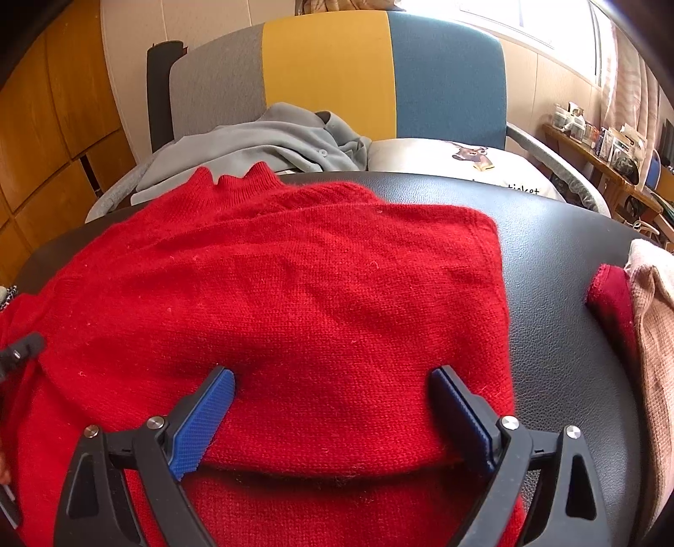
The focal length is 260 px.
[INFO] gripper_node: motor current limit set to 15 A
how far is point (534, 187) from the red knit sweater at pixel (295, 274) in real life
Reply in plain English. Close to 0.60 m.
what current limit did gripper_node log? It logged a motor current limit of 15 A.
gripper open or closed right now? Open, jaws spread apart.
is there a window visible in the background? Yes, there's a bright window at the top right.
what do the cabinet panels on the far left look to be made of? Wood, or a wood-look finish.
